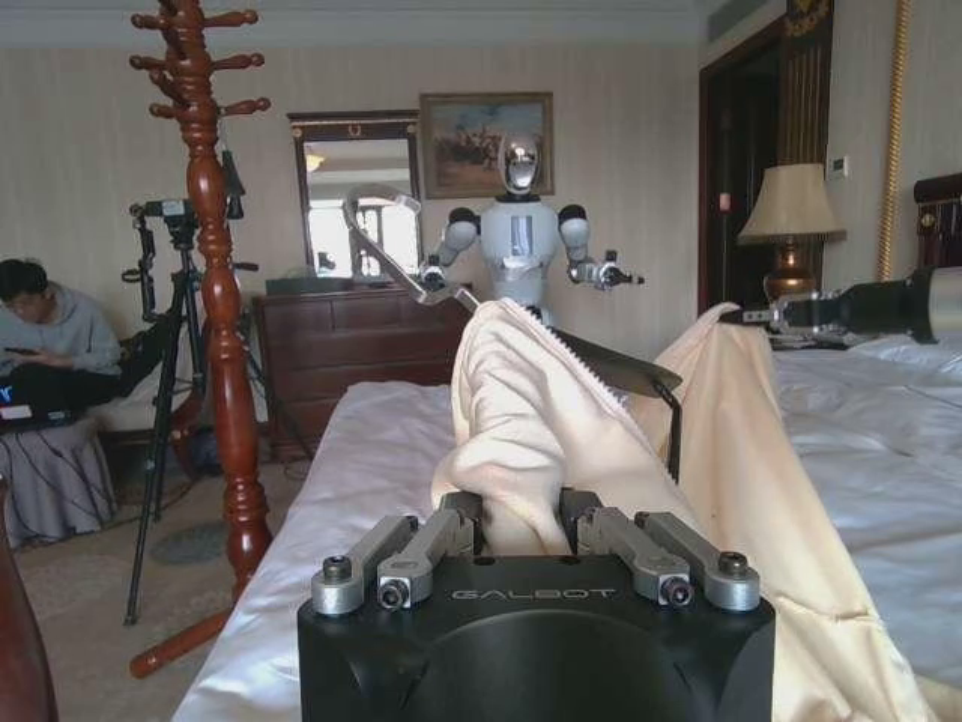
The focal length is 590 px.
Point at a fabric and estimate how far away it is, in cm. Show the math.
Pixel: (54, 467)
Opposite edges: (46, 429), (64, 536)
Apparent span = √((64 - 46)² + (536 - 429)²) = 109 px
Real span ≈ 43.2 cm
Distance = focal length · real span / apparent span = 590 · 43.2 / 109 = 233.8 cm
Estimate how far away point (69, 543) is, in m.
2.31
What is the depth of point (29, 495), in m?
2.26
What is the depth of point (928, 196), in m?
2.08
